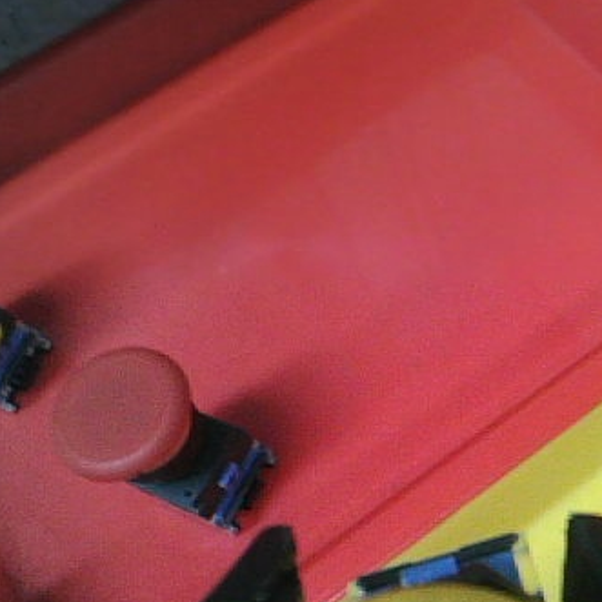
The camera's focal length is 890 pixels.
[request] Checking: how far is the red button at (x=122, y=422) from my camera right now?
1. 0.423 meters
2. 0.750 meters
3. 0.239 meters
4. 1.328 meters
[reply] 3.
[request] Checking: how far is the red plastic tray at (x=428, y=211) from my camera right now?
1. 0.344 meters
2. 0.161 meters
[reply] 1.
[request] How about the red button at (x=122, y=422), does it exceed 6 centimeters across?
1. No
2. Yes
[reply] 1.
